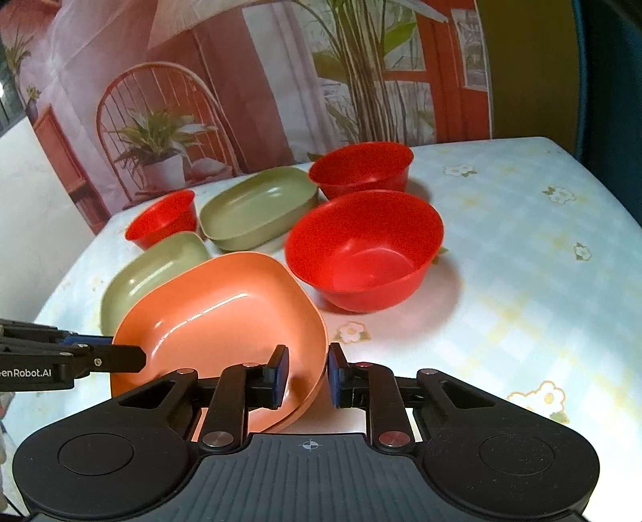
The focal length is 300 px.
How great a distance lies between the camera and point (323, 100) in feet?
1.546

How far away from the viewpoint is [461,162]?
0.356m

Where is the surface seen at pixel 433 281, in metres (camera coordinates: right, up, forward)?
(0.096, 0.000, 0.224)

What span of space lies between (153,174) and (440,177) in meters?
0.675

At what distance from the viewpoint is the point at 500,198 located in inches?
10.81

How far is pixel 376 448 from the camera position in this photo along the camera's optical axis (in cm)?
5.5

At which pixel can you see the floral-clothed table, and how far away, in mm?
(522, 249), 217 mm

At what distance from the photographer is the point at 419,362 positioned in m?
0.182

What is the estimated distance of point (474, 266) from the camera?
22.2 centimetres

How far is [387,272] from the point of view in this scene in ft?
0.789

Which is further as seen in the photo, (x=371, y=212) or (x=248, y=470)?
(x=371, y=212)

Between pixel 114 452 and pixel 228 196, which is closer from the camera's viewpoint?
pixel 114 452

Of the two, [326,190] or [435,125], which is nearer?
[326,190]

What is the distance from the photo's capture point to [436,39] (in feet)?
1.098

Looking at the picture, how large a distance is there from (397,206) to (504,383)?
0.160 meters

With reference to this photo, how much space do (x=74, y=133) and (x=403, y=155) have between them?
0.890 m

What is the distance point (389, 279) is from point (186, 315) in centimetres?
16.3

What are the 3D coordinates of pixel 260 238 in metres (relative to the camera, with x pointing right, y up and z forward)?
(-0.054, 0.044, 0.310)
